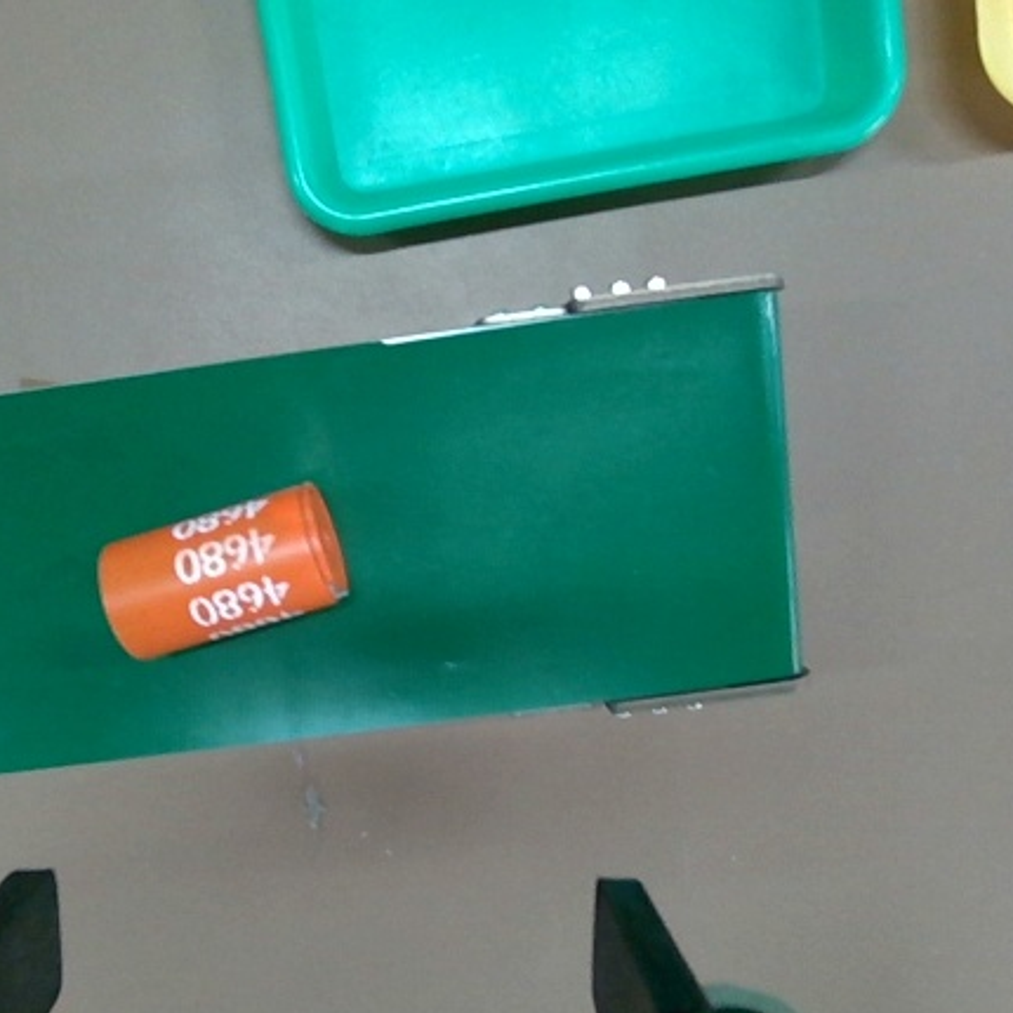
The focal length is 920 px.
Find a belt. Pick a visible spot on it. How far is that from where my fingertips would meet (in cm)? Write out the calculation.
Where the fingertips would meet: pixel (334, 901), depth ≈ 16.4 cm
Belt: pixel (578, 521), depth ≈ 34.6 cm
Forward = object depth − fingertip depth = 34.6 − 16.4 = 18.2 cm
Right of the fingertips ≈ 8.0 cm
Down from the fingertips ≈ -7.8 cm
Total distance = √(forward² + right² + down²) = √(18.2² + 8.0² + (-7.8)²) = 21.4 cm
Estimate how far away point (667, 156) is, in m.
0.373
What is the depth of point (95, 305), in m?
0.407
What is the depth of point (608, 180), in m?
0.372
